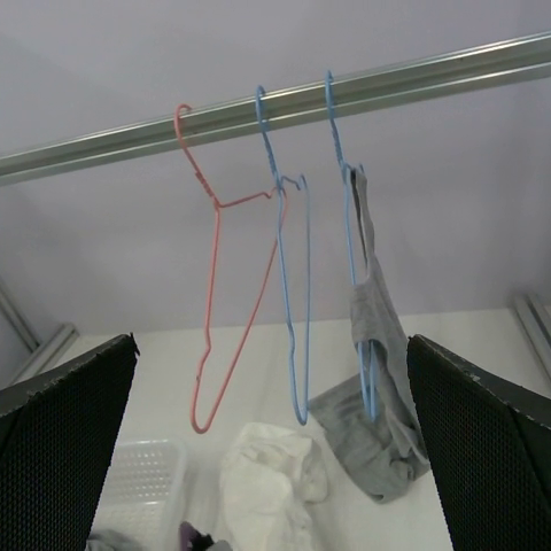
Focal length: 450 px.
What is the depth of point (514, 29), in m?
0.599
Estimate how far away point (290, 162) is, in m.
0.760
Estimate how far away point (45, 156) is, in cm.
47.6
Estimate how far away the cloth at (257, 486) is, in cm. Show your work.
True size ≈ 15.3 cm
Edge pixels: (220, 486), (327, 486)
Apparent size = 327 − 220 = 107 px
Distance from the camera = focal length × true size ÷ apparent size = 450 × 15.3 ÷ 107 = 64.3 cm
